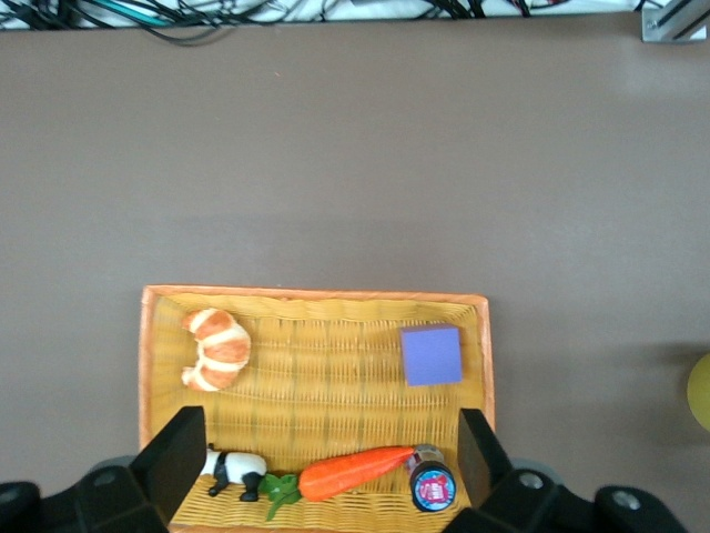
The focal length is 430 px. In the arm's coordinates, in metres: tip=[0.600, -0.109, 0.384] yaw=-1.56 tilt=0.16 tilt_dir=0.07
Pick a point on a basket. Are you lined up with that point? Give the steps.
Basket: pixel (322, 391)
Going straight down, the gripper lands at: (354, 343)
Error right in the picture ≈ -0.042 m
Error up in the picture ≈ -0.060 m
Picture right, in the arm's axes = (cos(yaw), sin(yaw)) = (cos(-1.56), sin(-1.56)) = (0.011, -1.000)
Picture up, in the arm's axes = (-sin(yaw), cos(yaw)) = (1.000, 0.011)
Move = error right × picture right + error up × picture up = -0.042 × (0.011, -1.000) + (-0.060) × (1.000, 0.011) = (-0.060, 0.041) m
Target = tip + move = (0.600, -0.109) + (-0.060, 0.041) = (0.540, -0.068) m
Distance to move = √((-0.060)² + 0.041²) = 0.073 m
Lined up (within 0.02 m)? 0.073 ≥ 0.02, so no
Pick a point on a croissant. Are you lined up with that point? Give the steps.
Croissant: pixel (223, 339)
Going straight down, the gripper lands at: (354, 343)
Error right in the picture ≈ -0.151 m
Error up in the picture ≈ 0.012 m
Picture right, in the arm's axes = (cos(yaw), sin(yaw)) = (cos(-1.56), sin(-1.56)) = (0.011, -1.000)
Picture up, in the arm's axes = (-sin(yaw), cos(yaw)) = (1.000, 0.011)
Move = error right × picture right + error up × picture up = -0.151 × (0.011, -1.000) + 0.012 × (1.000, 0.011) = (0.010, 0.151) m
Target = tip + move = (0.600, -0.109) + (0.010, 0.151) = (0.610, 0.042) m
Distance to move = √(0.010² + 0.151²) = 0.151 m
Lined up (within 0.02 m)? 0.151 ≥ 0.02, so no
